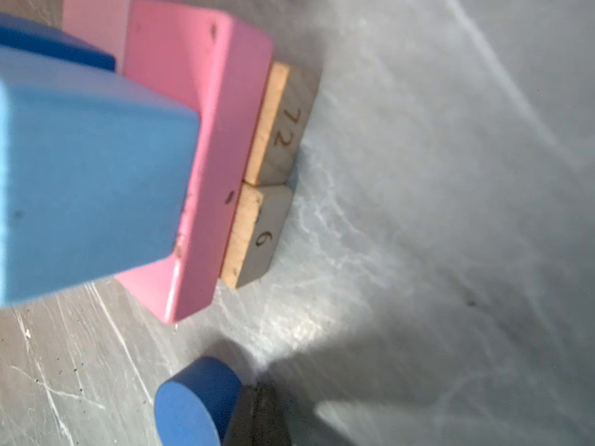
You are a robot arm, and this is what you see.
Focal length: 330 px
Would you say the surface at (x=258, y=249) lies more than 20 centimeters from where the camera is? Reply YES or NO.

NO

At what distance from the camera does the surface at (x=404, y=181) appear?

It's roughly 7.2 centimeters from the lens.

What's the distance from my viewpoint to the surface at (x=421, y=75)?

I'd say 6.8 centimeters.

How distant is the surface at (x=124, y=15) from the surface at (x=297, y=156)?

It's about 4.8 centimeters.

